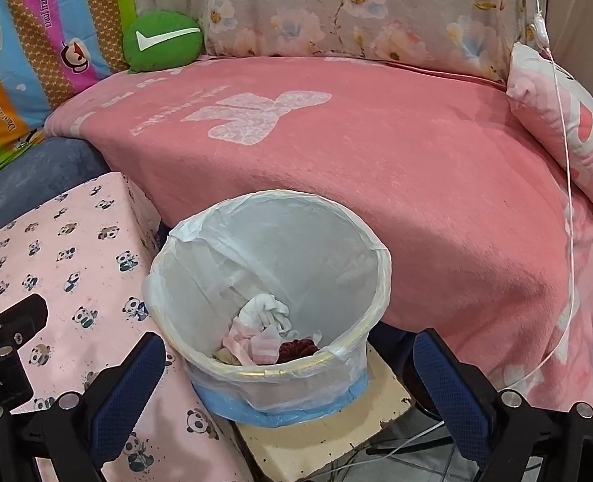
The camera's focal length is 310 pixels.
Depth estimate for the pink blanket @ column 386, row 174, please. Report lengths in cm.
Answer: The pink blanket @ column 386, row 174 sits about 37.3 centimeters away.
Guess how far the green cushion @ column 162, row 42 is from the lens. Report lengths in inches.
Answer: It's 38.2 inches away.
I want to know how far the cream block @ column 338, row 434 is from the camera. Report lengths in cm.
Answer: The cream block @ column 338, row 434 sits about 38.8 centimeters away.
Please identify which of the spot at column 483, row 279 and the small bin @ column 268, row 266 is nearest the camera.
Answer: The spot at column 483, row 279, I think.
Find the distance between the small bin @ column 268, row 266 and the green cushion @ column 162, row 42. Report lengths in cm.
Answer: I'd say 110.7 centimeters.
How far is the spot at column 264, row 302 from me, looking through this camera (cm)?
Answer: Roughly 47.0 centimeters.
